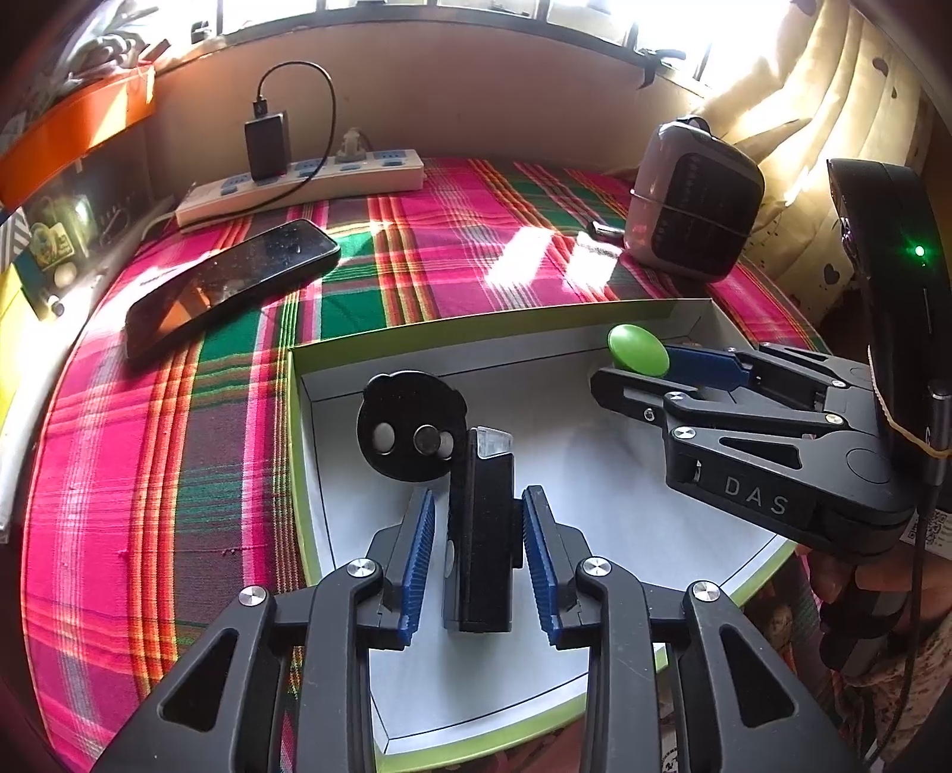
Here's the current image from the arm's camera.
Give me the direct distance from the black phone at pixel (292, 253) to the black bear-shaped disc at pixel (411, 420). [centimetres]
Roughly 16.8cm.
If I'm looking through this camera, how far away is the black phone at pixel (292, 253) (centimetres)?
It's 20.8cm away.
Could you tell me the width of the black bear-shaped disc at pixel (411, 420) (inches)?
About 1.5in.
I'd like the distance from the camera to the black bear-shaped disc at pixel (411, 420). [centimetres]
12.5cm from the camera.
